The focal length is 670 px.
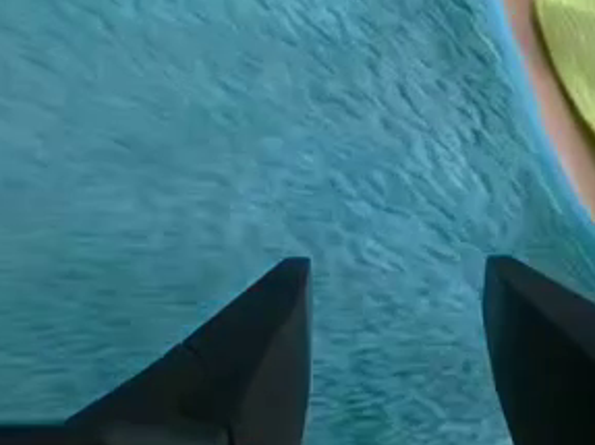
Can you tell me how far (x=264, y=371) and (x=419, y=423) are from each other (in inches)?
2.78

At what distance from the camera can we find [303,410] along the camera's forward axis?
0.096 meters

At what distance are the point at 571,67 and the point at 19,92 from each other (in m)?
0.152

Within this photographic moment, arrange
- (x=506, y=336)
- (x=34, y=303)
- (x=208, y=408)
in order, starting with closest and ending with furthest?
1. (x=208, y=408)
2. (x=506, y=336)
3. (x=34, y=303)

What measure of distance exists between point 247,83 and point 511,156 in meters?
0.069

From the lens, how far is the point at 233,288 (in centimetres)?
14.0

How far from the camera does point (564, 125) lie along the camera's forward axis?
0.604 feet

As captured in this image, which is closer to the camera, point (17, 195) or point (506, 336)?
point (506, 336)

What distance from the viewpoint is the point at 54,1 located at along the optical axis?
0.537 feet

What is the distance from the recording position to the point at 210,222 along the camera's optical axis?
5.76 inches

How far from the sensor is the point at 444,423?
0.132 m

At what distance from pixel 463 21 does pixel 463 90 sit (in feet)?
0.084

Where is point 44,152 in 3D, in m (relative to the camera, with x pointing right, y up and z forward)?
(-0.054, 0.015, 0.148)

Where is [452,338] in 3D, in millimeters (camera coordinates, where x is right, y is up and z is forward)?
(33, -24, 141)

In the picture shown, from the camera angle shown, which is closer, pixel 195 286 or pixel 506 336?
pixel 506 336

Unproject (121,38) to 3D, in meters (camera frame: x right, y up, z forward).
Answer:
(-0.043, 0.045, 0.163)

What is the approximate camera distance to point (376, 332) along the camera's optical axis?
140 millimetres

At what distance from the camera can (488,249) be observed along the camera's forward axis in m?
0.154

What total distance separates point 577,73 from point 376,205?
86 millimetres

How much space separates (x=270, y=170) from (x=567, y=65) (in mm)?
102

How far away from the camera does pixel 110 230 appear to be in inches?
5.58

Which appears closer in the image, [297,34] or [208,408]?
[208,408]

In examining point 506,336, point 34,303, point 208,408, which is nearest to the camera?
point 208,408
